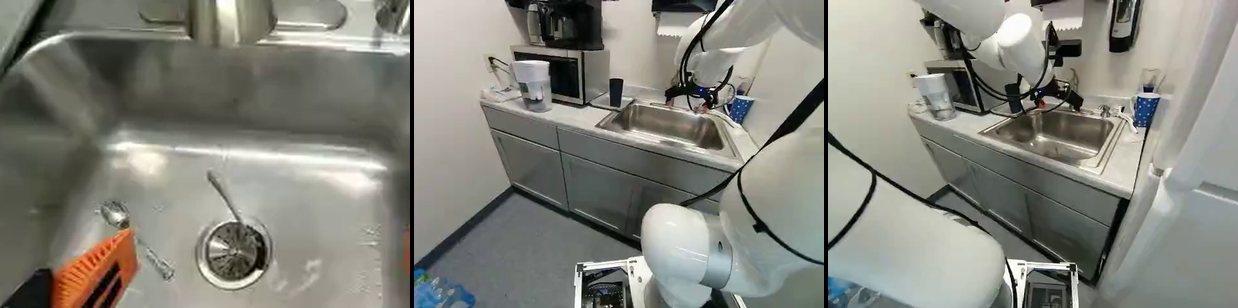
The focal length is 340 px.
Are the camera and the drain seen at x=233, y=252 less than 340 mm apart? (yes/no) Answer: no
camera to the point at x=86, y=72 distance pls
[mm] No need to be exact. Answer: 508 mm
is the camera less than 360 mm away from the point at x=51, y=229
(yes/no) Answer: no
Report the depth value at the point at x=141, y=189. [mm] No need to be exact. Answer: 583 mm
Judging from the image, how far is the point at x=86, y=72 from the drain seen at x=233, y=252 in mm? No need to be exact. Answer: 328 mm
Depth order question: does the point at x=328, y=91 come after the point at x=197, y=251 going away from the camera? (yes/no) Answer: no
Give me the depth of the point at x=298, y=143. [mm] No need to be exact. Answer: 539 mm
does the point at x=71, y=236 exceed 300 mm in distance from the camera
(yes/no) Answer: yes
